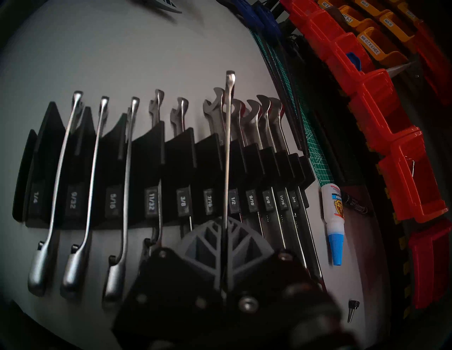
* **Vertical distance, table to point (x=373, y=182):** 1.9cm
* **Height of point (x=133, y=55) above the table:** 0.0cm
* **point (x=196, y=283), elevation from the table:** 5.6cm
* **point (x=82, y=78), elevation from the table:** 0.0cm
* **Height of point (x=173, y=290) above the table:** 5.5cm
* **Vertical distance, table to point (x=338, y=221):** 1.8cm
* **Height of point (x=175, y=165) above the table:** 2.8cm
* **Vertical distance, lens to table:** 11.9cm
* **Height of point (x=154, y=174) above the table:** 3.1cm
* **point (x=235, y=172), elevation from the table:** 3.3cm
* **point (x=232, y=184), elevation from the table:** 2.8cm
